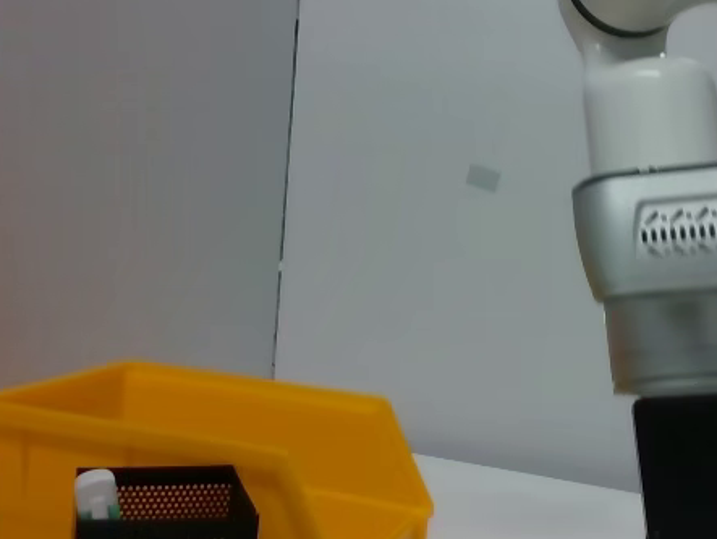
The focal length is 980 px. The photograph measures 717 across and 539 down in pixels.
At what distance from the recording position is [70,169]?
686 mm

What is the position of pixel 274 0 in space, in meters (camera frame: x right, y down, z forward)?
(-0.079, -0.254, 0.928)

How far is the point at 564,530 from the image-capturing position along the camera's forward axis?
742 mm

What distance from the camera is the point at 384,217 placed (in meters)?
0.953

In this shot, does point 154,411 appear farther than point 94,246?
No

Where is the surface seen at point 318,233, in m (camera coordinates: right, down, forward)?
(-0.040, -0.035, 0.977)

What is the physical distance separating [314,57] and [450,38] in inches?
5.44

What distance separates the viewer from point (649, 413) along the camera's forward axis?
421mm

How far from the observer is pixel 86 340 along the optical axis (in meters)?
0.721

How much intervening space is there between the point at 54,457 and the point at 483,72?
55.3 centimetres

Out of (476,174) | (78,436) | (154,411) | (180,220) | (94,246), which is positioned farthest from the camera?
(476,174)

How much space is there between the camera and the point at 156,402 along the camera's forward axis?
2.103 ft

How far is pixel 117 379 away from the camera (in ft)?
2.097

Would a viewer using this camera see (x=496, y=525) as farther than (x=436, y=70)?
No

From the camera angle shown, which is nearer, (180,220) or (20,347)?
(20,347)

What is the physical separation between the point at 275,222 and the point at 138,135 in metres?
0.244

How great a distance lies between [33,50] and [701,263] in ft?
1.474

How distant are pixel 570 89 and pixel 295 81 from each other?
0.271 meters

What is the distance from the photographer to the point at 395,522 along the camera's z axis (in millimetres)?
577

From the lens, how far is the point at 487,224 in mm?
919

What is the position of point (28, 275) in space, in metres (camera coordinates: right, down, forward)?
(-0.215, 0.004, 0.659)

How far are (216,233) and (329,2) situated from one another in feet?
0.863

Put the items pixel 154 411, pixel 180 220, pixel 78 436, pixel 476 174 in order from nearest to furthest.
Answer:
1. pixel 78 436
2. pixel 154 411
3. pixel 180 220
4. pixel 476 174
